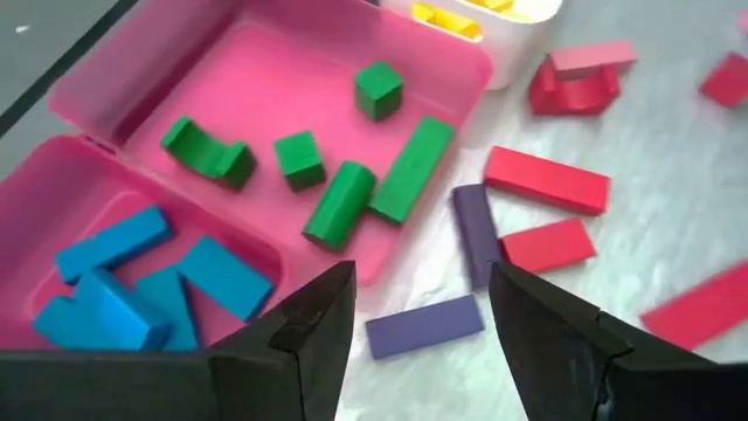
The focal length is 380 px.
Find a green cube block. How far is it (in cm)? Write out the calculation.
Location: (297, 152)
Edges: (291, 135), (308, 186)
Span in the image = √((308 - 291)² + (186 - 135)²) = 54 px
Physical span ≈ 4.0 cm
Depth = focal length · physical span / span in the image = 380 · 4.0 / 54 = 28.1 cm
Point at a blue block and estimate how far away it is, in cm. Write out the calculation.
Location: (214, 269)
Edges: (211, 296), (238, 260)
Span in the image = √((238 - 211)² + (296 - 260)²) = 45 px
Physical span ≈ 2.8 cm
Depth = focal length · physical span / span in the image = 380 · 2.8 / 45 = 23.6 cm
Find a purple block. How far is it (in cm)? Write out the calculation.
Location: (414, 329)
Edges: (368, 341), (479, 312)
Span in the image = √((479 - 368)² + (341 - 312)²) = 115 px
Physical span ≈ 7.5 cm
Depth = focal length · physical span / span in the image = 380 · 7.5 / 115 = 24.8 cm
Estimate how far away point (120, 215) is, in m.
0.290
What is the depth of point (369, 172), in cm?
27.2
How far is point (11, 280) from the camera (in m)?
0.259
